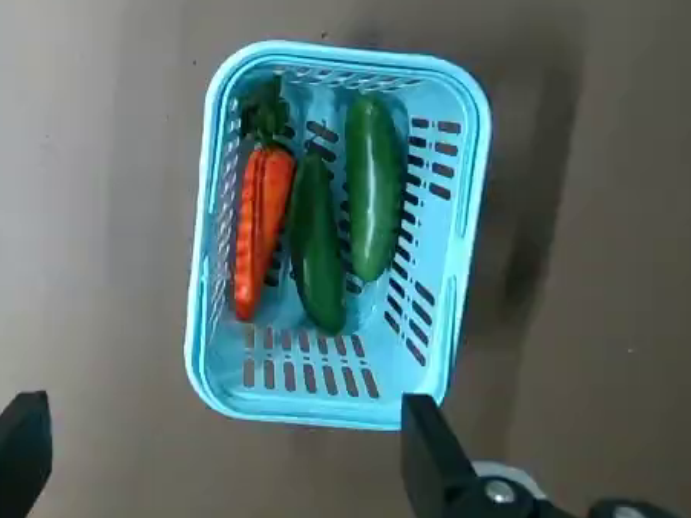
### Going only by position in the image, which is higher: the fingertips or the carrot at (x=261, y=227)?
The carrot at (x=261, y=227).

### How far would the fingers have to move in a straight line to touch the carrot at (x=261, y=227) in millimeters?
380 millimetres.

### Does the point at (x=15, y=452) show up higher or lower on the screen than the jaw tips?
Lower.

